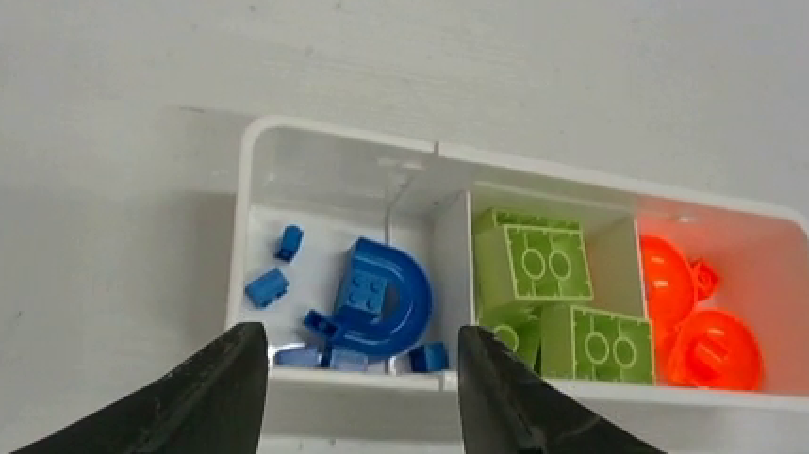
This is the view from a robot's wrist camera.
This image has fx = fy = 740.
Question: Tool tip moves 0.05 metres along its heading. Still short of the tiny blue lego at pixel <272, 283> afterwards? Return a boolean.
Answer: True

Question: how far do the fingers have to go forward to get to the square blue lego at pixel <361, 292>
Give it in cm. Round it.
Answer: Around 10 centimetres.

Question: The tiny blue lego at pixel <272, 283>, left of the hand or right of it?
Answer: Left.

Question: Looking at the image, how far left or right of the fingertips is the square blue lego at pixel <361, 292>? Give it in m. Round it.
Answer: Left 0.01 metres.

